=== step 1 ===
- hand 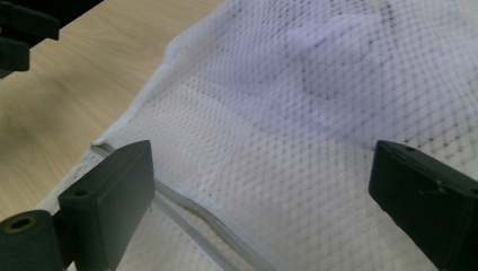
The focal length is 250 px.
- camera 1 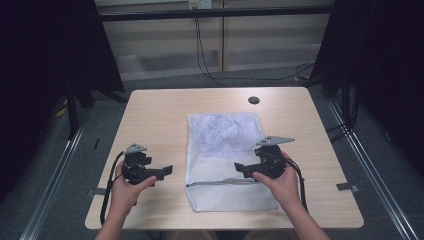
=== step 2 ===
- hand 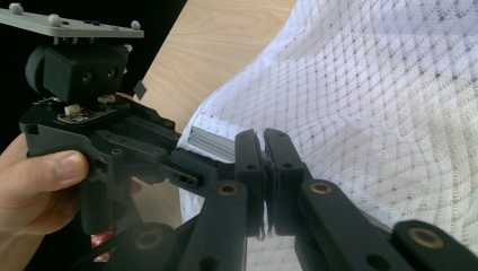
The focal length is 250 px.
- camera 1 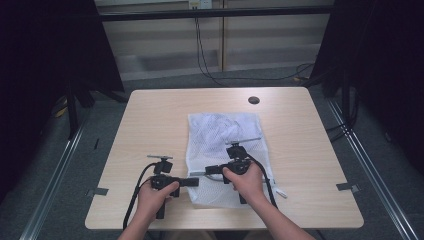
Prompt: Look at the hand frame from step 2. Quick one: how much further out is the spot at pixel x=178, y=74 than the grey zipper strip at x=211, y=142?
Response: 23.1 cm more distance.

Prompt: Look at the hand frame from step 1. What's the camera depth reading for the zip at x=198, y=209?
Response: The depth is 17.8 cm.

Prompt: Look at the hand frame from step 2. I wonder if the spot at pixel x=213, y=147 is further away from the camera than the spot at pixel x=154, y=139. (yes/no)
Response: No

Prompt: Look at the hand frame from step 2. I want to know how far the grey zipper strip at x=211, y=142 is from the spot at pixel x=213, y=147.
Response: They're about 0.2 cm apart.

